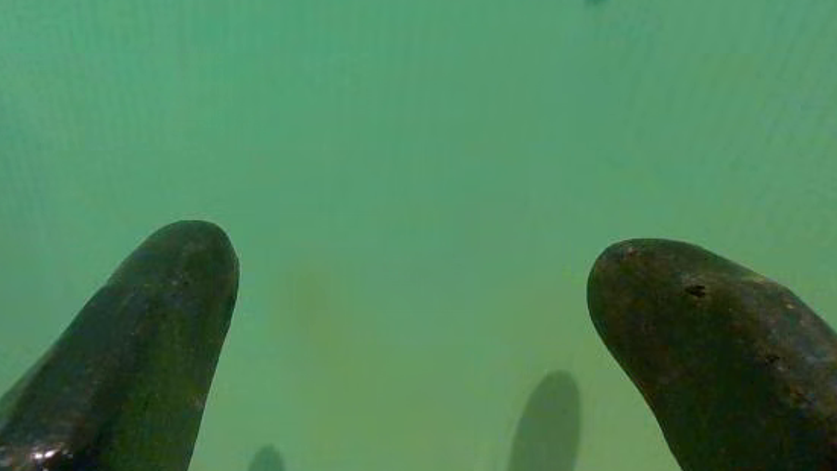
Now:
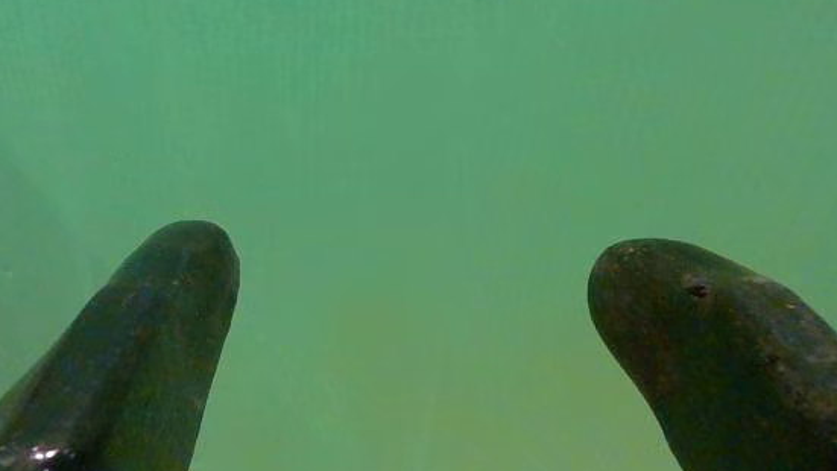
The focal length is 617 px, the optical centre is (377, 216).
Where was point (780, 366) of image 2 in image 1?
on the gripper
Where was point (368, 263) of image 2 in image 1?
[462, 307]
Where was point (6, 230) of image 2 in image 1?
[81, 262]
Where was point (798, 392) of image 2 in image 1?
on the gripper
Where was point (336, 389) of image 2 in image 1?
[418, 439]
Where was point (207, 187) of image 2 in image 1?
[291, 223]
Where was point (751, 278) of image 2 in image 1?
on the gripper
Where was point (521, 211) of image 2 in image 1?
hidden
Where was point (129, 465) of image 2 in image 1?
on the gripper
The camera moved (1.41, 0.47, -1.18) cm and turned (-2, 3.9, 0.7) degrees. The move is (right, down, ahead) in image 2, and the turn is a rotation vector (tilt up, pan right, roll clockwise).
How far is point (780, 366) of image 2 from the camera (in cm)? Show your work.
Match in image 1: it moves with the camera, so can't triangulate
Estimated depth: about 6.4 cm
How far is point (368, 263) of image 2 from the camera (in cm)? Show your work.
Match in image 1: (462, 307)
Lens distortion: small
Without the rotation = (462, 307) rotated by (2, -3.9, -0.7) degrees = (420, 284)
Disparity in x = 420 - 368 = 52 px
Pixels from centre = 420 - 377 = 43 px
Depth = (focal length * move right - pixels from centre * move ahead) / disparity = (617 * 1.41 - 43 * (-1.18)) / 52 = (869.97 - (-50.74)) / 52 = 920.71 / 52 = 17.7 cm
